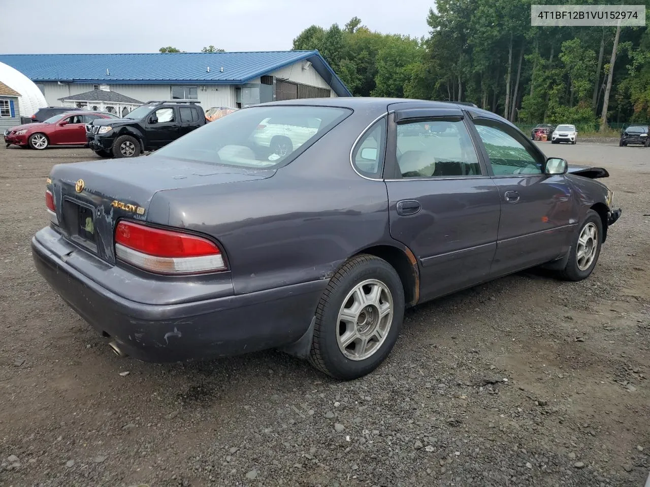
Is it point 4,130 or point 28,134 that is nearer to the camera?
point 28,134

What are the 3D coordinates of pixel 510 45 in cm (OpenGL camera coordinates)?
(2087, 2229, -5812)

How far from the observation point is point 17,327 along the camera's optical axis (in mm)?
3525

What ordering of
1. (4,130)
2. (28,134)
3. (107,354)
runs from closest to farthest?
(107,354)
(28,134)
(4,130)

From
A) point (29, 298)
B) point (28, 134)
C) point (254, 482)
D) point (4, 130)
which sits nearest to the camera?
point (254, 482)

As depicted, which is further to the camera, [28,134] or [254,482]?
[28,134]

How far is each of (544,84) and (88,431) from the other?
199 ft

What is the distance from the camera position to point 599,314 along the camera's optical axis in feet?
13.5

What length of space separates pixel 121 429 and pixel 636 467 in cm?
237

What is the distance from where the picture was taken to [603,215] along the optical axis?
504cm

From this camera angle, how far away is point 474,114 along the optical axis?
380cm

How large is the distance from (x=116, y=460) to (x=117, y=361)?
935 millimetres

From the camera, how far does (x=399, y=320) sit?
3.13 metres

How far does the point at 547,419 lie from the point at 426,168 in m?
1.60

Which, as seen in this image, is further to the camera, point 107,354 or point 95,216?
point 107,354

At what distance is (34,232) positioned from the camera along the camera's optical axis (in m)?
6.20

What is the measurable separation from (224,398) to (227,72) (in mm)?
32865

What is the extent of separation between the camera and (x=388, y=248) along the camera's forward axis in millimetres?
3039

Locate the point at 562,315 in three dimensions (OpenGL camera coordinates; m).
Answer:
(1.87, -0.57, -4.07)

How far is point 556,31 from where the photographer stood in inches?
2169

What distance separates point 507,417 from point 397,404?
0.56 metres

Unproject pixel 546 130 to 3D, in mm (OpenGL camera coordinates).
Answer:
(17859, 9144, -41656)

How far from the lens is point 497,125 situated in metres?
3.98
